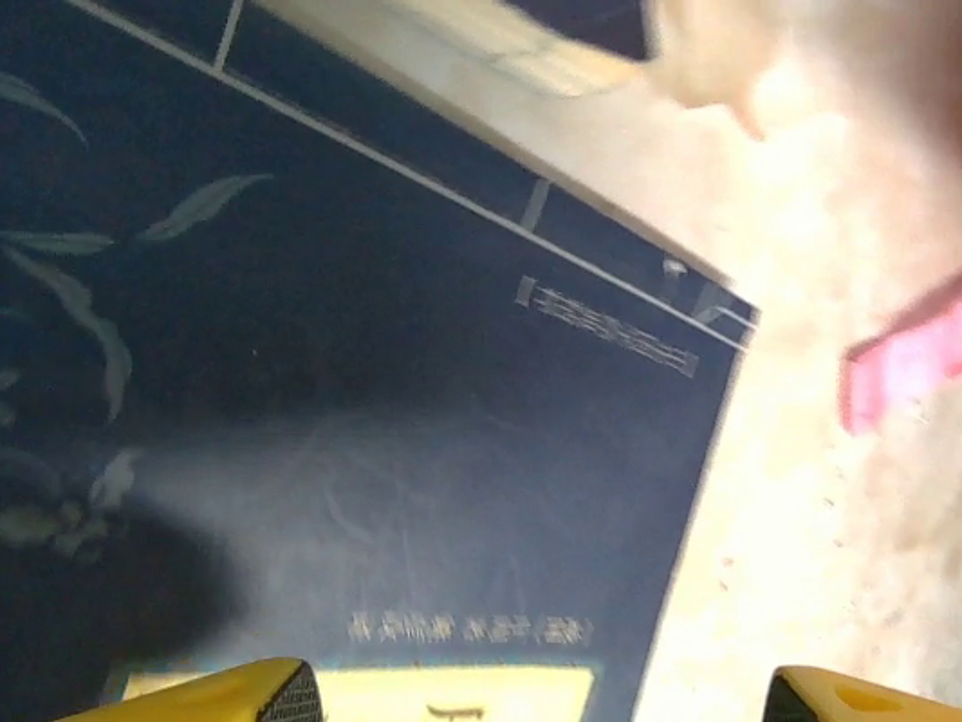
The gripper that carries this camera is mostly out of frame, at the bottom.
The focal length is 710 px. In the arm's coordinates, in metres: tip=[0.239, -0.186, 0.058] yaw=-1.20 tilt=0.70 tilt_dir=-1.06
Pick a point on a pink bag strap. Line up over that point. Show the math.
Pink bag strap: at (926, 352)
Where the gripper would land: (400, 579)
Error right in the picture: about 0.195 m
Error up in the picture: about 0.009 m
Picture right, in the arm's axes = (cos(yaw), sin(yaw)) = (cos(-1.20), sin(-1.20)) = (0.362, -0.932)
Picture up, in the arm's axes = (-sin(yaw), cos(yaw)) = (0.932, 0.362)
Move = error right * picture right + error up * picture up = 0.195 * (0.362, -0.932) + 0.009 * (0.932, 0.362) = (0.079, -0.178) m
Goal = tip + move = (0.239, -0.186) + (0.079, -0.178) = (0.318, -0.364) m
Distance to move = sqrt(0.079^2 + (-0.178)^2) = 0.195 m
Already lined up (within 0.02 m)? 0.195 >= 0.02, so no
